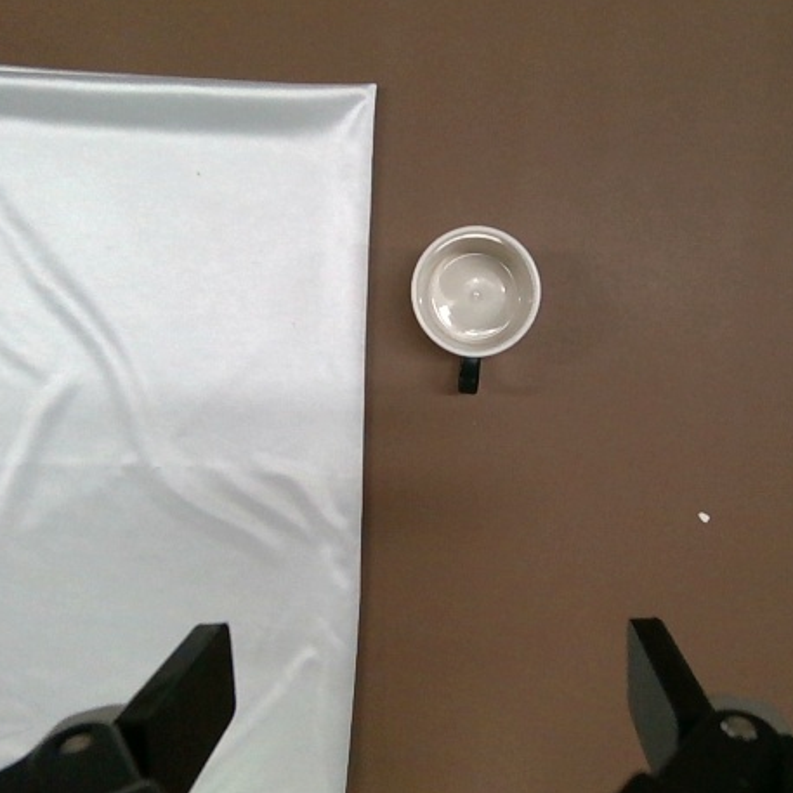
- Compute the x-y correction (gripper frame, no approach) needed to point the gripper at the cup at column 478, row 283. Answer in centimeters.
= 1.7 to the right and 9.9 up
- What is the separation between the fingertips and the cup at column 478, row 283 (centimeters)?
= 43.2
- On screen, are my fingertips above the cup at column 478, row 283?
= no
